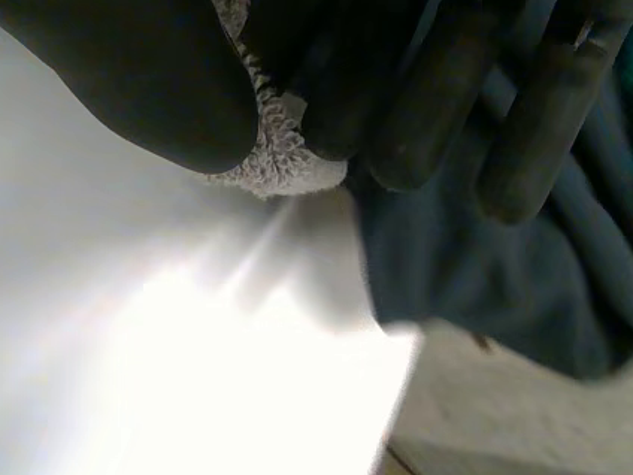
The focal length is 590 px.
the spot at pixel (296, 324) observed depth: 23 cm
the spot at pixel (282, 269) distance from the spot at pixel (224, 305): 3 cm
camera range to the spot at pixel (263, 287): 22 cm
camera-to-spot at pixel (224, 305) distance: 21 cm
the spot at pixel (75, 224) camera range: 17 cm
